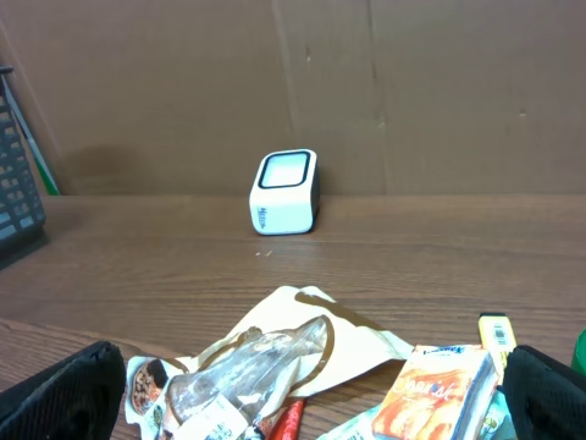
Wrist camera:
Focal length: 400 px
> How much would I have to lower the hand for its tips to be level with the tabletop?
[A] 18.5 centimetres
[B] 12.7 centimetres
A
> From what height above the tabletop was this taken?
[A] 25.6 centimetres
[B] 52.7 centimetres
A
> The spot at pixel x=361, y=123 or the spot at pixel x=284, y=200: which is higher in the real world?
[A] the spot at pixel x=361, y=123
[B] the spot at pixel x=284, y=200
A
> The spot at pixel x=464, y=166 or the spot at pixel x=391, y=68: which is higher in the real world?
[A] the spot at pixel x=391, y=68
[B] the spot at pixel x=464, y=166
A
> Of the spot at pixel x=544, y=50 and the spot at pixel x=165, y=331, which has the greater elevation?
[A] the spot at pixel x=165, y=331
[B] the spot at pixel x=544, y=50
B
